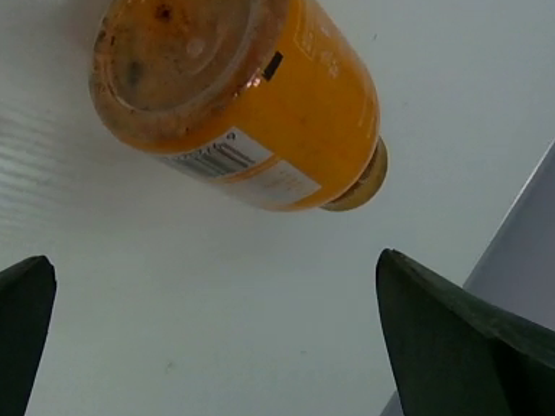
Who's farther from the camera here, pixel (266, 213) or pixel (554, 116)?
=> pixel (554, 116)
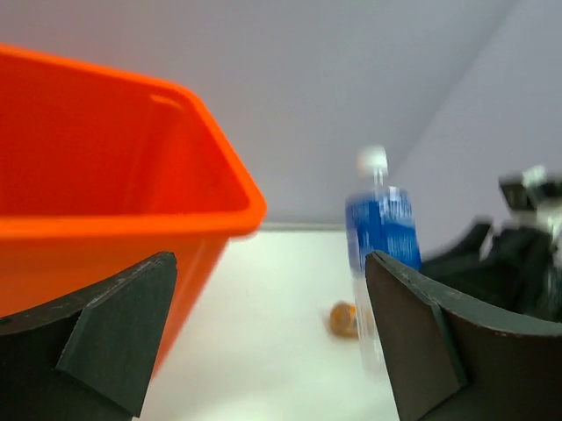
Who's farther from the camera here, pixel (194, 385) or pixel (434, 292)?
=> pixel (194, 385)
